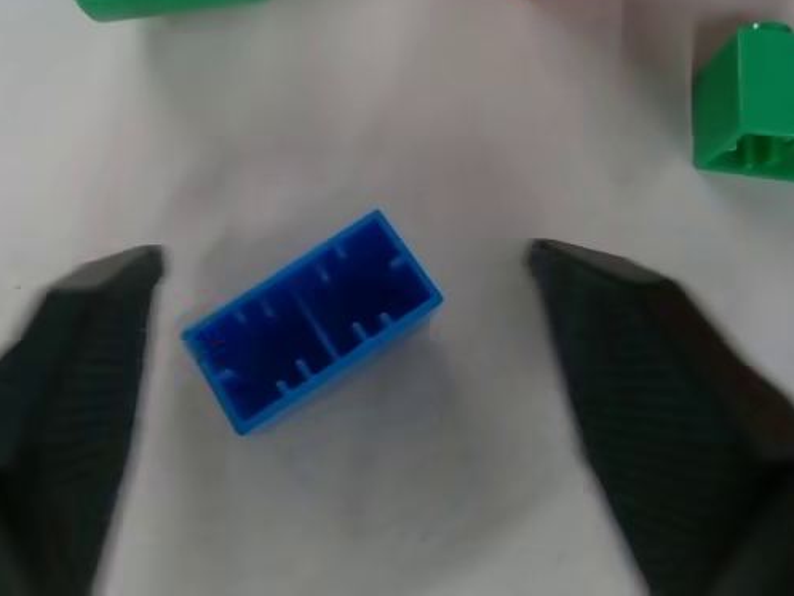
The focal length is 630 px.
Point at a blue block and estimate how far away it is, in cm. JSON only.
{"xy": [353, 293], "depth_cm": 10.1}
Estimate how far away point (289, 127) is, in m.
0.123
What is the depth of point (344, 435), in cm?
10.2
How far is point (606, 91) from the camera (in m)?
0.120
